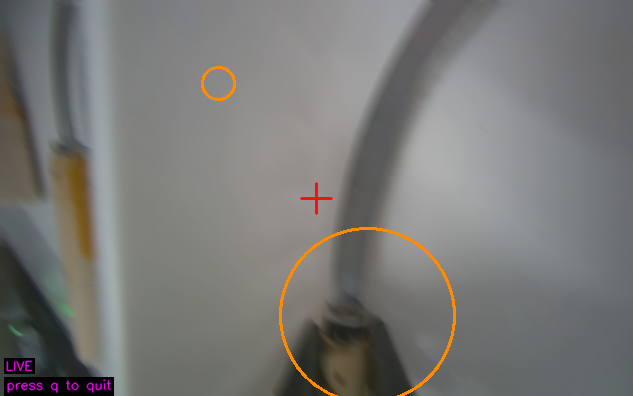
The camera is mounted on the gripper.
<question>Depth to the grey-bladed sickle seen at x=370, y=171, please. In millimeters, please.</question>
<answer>78 millimetres</answer>
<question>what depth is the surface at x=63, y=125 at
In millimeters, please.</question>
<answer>154 millimetres</answer>
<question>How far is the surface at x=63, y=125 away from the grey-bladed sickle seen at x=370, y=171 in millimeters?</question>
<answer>200 millimetres</answer>
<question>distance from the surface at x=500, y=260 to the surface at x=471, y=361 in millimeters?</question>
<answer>37 millimetres</answer>
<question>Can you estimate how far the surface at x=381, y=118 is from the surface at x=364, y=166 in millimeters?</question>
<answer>16 millimetres</answer>
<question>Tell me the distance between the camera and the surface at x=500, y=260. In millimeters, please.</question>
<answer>71 millimetres</answer>
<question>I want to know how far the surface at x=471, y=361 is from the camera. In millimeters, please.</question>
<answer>77 millimetres</answer>
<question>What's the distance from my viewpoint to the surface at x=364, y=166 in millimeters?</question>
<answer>78 millimetres</answer>
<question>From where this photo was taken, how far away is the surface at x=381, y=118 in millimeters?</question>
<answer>76 millimetres</answer>
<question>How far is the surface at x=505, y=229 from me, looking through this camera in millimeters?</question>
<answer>69 millimetres</answer>
